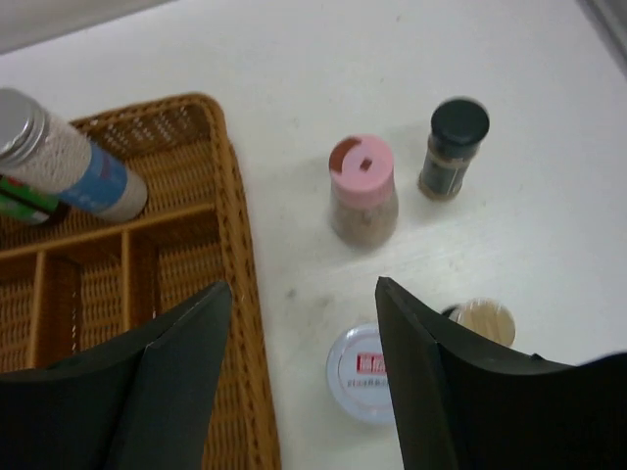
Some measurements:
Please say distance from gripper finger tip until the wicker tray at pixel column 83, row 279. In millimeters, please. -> 333 mm away.
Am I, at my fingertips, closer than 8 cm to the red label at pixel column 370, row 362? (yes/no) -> No.
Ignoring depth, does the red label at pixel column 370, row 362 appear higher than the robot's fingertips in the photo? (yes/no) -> No.
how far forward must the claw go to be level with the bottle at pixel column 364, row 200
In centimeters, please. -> Still 12.0 cm.
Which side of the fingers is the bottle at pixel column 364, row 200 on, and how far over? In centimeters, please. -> 4.2 cm to the right to line up with the bottle at pixel column 364, row 200.
